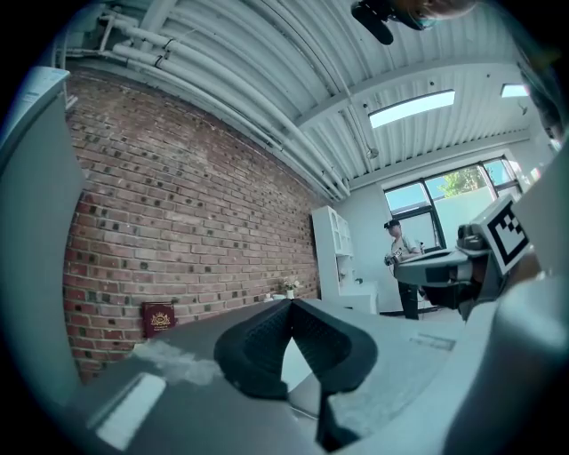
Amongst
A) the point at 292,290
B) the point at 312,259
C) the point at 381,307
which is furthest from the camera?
the point at 381,307

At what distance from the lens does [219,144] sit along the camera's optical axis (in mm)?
984

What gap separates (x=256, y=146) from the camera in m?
1.378

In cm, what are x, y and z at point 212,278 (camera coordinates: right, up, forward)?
(-47.5, -30.3, 73.7)

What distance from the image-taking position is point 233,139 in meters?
1.126

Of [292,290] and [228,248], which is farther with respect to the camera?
[292,290]

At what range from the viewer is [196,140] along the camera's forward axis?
816 mm

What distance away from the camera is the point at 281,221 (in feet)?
4.571

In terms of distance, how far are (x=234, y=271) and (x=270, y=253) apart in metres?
0.384

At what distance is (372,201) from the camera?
240.9 centimetres

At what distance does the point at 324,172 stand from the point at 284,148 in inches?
32.41

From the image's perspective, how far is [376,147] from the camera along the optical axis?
182.7cm

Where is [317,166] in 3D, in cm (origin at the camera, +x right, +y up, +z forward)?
(45.0, 97.8, 191.4)

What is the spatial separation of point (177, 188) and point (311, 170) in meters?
1.758

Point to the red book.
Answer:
(160, 317)

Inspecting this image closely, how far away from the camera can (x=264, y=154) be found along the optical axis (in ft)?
4.775

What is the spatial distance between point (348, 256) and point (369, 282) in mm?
595
